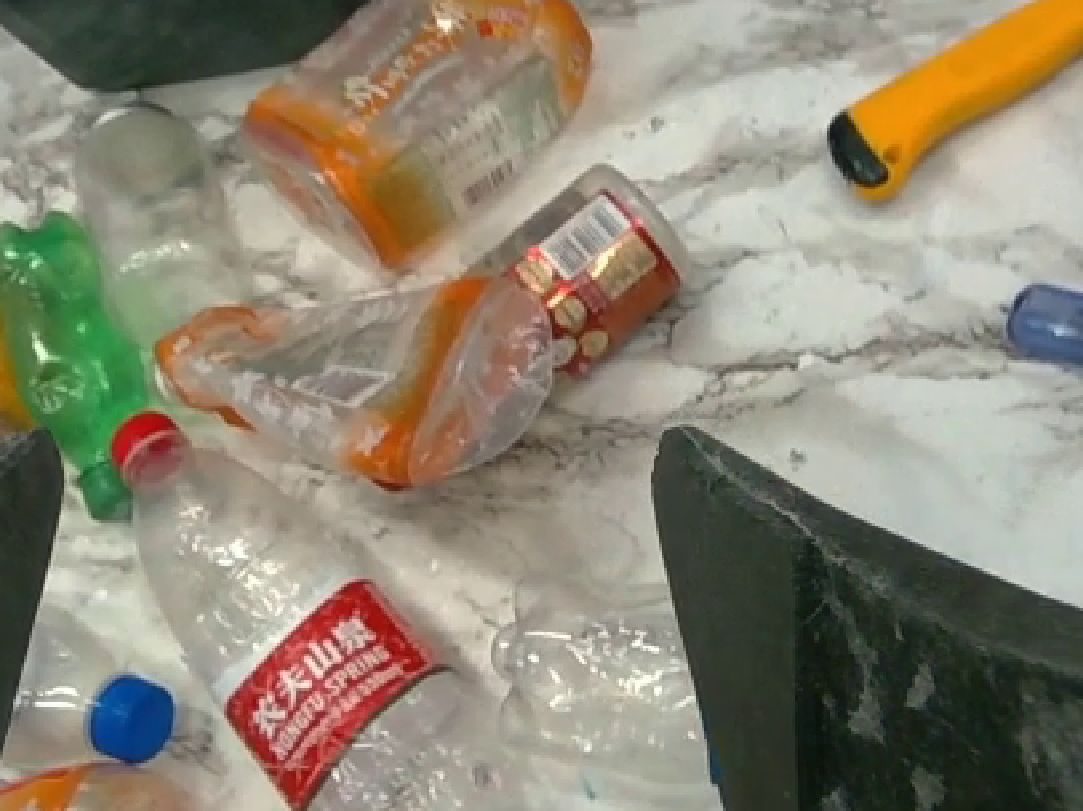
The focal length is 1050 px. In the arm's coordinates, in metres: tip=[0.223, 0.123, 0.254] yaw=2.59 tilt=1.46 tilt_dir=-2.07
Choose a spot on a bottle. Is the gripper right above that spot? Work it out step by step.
Bottle: pixel (369, 732)
Spot straight below the gripper: (712, 751)
Gap right in the image ≈ -0.097 m
Gap up in the image ≈ 0.006 m
Image right, in the arm's axes = (cos(yaw), sin(yaw)) = (cos(2.59), sin(2.59)) = (-0.852, 0.524)
Image up, in the arm's axes = (-sin(yaw), cos(yaw)) = (-0.524, -0.852)
Move = gap right · image right + gap up · image up = -0.097 · (-0.852, 0.524) + 0.006 · (-0.524, -0.852) = (0.080, -0.056) m
New position = tip + move = (0.223, 0.123) + (0.080, -0.056) = (0.303, 0.067) m
Distance to move = √(0.080² + (-0.056)²) = 0.098 m
Lined up (within 0.02 m)? 0.098 ≥ 0.02, so no
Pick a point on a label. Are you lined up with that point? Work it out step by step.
Label: pixel (350, 657)
Spot straight below the gripper: (712, 751)
Gap right in the image ≈ -0.105 m
Gap up in the image ≈ 0.031 m
Image right, in the arm's axes = (cos(yaw), sin(yaw)) = (cos(2.59), sin(2.59)) = (-0.852, 0.524)
Image up, in the arm's axes = (-sin(yaw), cos(yaw)) = (-0.524, -0.852)
Move = gap right · image right + gap up · image up = -0.105 · (-0.852, 0.524) + 0.031 · (-0.524, -0.852) = (0.073, -0.081) m
New position = tip + move = (0.223, 0.123) + (0.073, -0.081) = (0.296, 0.042) m
Distance to move = √(0.073² + (-0.081)²) = 0.109 m
Lined up (within 0.02 m)? 0.109 ≥ 0.02, so no
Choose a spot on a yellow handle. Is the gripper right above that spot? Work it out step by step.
Yellow handle: pixel (1004, 60)
Spot straight below the gripper: (712, 751)
Gap right in the image ≈ 0.150 m
Gap up in the image ≈ 0.222 m
Image right, in the arm's axes = (cos(yaw), sin(yaw)) = (cos(2.59), sin(2.59)) = (-0.852, 0.524)
Image up, in the arm's axes = (-sin(yaw), cos(yaw)) = (-0.524, -0.852)
Move = gap right · image right + gap up · image up = 0.150 · (-0.852, 0.524) + 0.222 · (-0.524, -0.852) = (-0.244, -0.111) m
New position = tip + move = (0.223, 0.123) + (-0.244, -0.111) = (-0.021, 0.012) m
Distance to move = √((-0.244)² + (-0.111)²) = 0.268 m
Lined up (within 0.02 m)? 0.268 ≥ 0.02, so no
